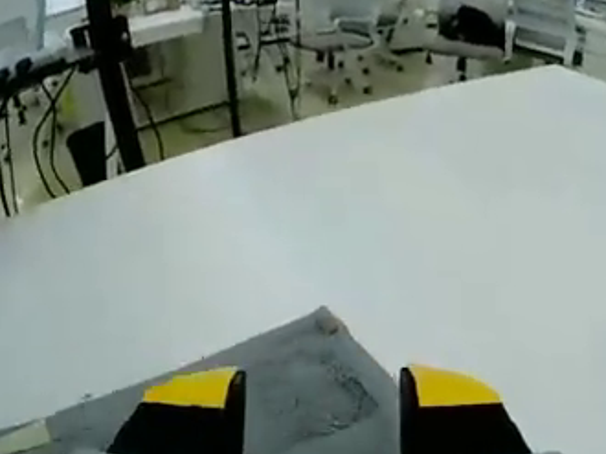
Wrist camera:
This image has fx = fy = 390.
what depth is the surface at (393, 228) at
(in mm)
247 mm
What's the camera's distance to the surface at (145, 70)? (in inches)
121.8 in
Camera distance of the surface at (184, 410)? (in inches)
3.4 in
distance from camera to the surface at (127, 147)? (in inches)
21.4 in
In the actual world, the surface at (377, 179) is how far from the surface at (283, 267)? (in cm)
11.6 cm
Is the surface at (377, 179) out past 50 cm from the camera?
nope
